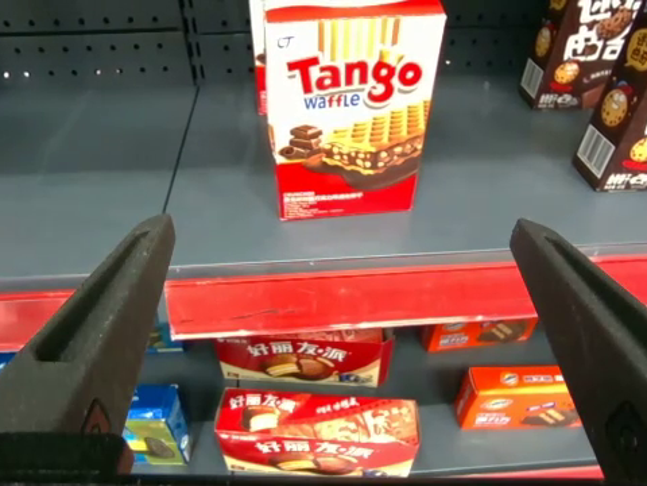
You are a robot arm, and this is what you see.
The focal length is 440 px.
pixel (299, 147) distance from lens (metres) = 0.276
lens-to-pixel (339, 196) distance (metres) = 0.304
pixel (239, 197) distance to camera (metres) = 0.330
estimated depth of the wafer box @ (351, 108) (metres) = 0.263
depth to pixel (499, 212) (metres) = 0.319
